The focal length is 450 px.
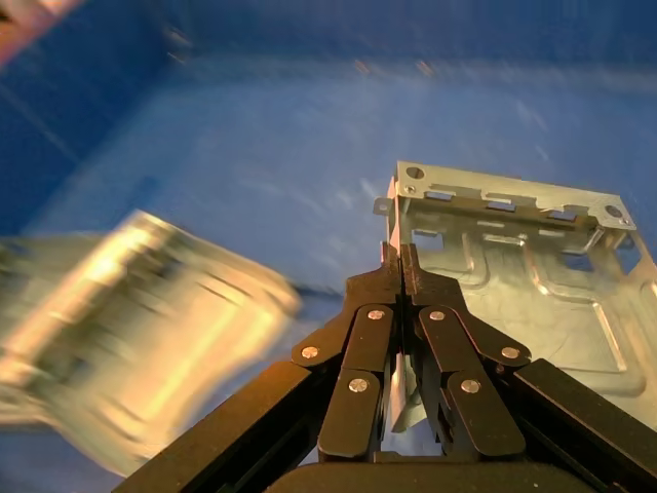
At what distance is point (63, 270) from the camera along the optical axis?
0.302 m

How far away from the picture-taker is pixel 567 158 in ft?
0.936

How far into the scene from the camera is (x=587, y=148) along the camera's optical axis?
288mm

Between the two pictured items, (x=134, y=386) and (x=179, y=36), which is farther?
(x=179, y=36)

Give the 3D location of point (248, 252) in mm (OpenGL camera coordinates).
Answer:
(-51, -4, -298)

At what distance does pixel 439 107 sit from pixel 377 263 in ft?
0.505

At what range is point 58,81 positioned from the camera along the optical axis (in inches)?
13.43

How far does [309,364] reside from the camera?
0.317 feet

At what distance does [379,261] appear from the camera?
268 millimetres

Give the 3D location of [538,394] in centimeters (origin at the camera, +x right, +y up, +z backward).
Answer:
(4.1, -2.9, -8.4)

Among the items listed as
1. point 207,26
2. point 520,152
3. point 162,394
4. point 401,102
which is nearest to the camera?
point 162,394

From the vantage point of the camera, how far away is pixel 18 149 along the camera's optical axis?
32.4cm

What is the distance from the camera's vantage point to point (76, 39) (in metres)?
0.348

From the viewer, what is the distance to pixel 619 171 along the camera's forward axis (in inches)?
10.65

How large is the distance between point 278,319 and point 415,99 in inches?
8.40

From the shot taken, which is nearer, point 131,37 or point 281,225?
point 281,225

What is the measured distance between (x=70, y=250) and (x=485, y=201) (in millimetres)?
264

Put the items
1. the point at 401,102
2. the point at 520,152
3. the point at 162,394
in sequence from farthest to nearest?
the point at 401,102, the point at 520,152, the point at 162,394

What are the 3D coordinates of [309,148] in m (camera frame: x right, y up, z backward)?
(-0.014, 0.076, -0.349)

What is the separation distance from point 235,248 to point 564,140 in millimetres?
236

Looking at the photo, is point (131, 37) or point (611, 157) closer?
point (611, 157)

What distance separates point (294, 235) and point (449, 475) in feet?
0.789

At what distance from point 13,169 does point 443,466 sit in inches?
14.01
